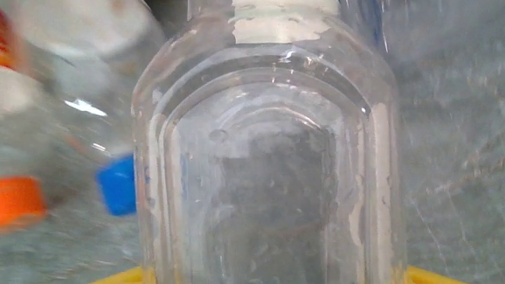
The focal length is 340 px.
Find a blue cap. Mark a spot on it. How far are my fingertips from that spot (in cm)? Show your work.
Where the fingertips would meet: at (282, 278), depth ≈ 9.3 cm
Blue cap: at (116, 185), depth ≈ 13.5 cm
Forward = object depth − fingertip depth = 13.5 − 9.3 = 4.2 cm
Right of the fingertips ≈ -6.6 cm
Down from the fingertips ≈ -2.1 cm
Total distance = √(forward² + right² + down²) = √(4.2² + (-6.6)² + (-2.1)²) = 8.1 cm
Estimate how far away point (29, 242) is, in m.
0.179
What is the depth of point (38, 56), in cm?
14.7
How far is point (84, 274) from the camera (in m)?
0.172
